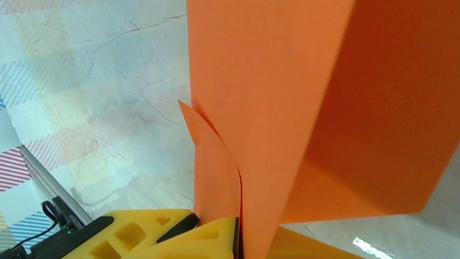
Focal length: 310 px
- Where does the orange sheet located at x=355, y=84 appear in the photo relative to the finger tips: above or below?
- The orange sheet located at x=355, y=84 appears above the finger tips in the photo.
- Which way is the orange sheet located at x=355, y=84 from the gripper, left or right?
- For the orange sheet located at x=355, y=84, it's right.
